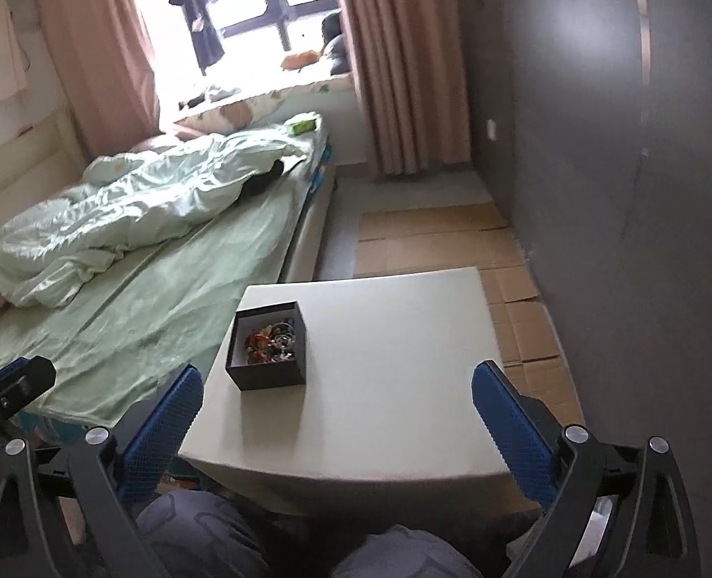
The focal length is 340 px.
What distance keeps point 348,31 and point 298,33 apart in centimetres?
120.5

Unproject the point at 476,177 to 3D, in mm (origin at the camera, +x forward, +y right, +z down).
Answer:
(1800, 709, -637)

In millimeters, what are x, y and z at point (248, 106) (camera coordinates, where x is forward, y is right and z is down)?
(1732, -636, -1088)

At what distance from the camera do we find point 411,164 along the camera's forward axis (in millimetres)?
1805

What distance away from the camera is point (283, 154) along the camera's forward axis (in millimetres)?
1041

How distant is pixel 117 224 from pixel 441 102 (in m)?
1.62

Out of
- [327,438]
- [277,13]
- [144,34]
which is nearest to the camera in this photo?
[327,438]

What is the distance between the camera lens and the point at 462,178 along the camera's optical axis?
1.82 metres

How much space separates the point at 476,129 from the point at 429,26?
2.021 ft

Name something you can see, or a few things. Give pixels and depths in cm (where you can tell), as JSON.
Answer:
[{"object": "bed", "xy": [143, 303], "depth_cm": 66.8}, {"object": "counter", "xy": [390, 386], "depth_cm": 44.1}, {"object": "black jewelry box", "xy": [268, 353]}]

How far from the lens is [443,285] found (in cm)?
56.5

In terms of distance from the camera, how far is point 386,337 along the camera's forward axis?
1.660ft

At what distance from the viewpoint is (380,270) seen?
1.33m

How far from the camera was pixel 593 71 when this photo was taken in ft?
1.58

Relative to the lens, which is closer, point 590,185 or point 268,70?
point 590,185

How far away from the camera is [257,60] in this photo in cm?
222.1

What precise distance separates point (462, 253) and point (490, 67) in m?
0.82

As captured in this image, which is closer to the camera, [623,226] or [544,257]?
[623,226]
